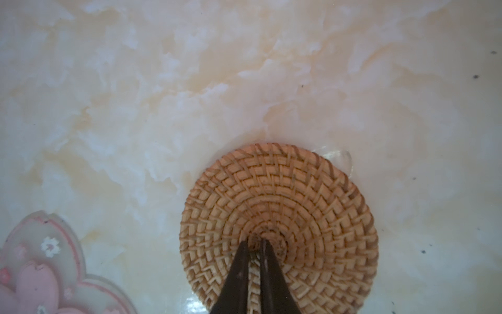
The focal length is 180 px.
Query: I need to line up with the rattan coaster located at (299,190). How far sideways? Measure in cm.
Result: right by 2.4 cm
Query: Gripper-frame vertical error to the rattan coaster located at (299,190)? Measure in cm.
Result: up by 3.0 cm
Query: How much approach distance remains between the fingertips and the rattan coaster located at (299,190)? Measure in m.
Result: 0.012 m
